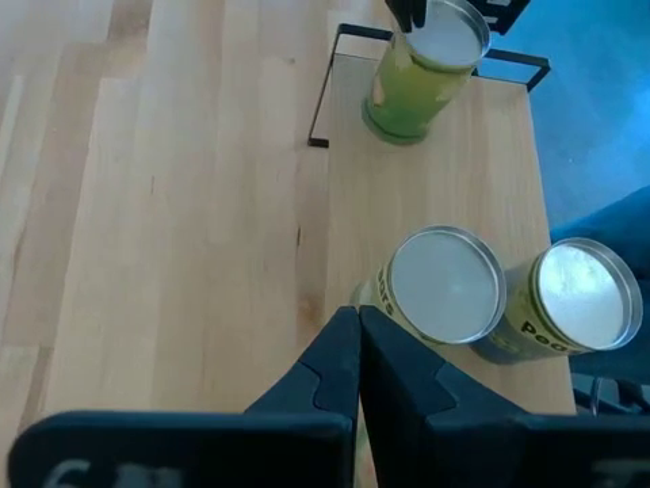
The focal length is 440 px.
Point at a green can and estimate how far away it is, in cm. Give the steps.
Pixel: (434, 54)
Opposite edges: (389, 45), (456, 93)
Apparent span = sqrt((456 - 389)**2 + (93 - 45)**2) = 82 px
Actual span ~ 6.1 cm
Depth = focal length * actual span / apparent span = 440 * 6.1 / 82 = 32.7 cm
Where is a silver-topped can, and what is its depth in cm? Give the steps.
Pixel: (574, 302)
Opposite edges: (548, 250), (561, 356)
Apparent span = sqrt((561 - 548)**2 + (356 - 250)**2) = 107 px
Actual span ~ 6.5 cm
Depth = focal length * actual span / apparent span = 440 * 6.5 / 107 = 26.7 cm
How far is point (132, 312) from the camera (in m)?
0.442
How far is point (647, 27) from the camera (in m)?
2.018
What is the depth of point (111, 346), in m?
0.428
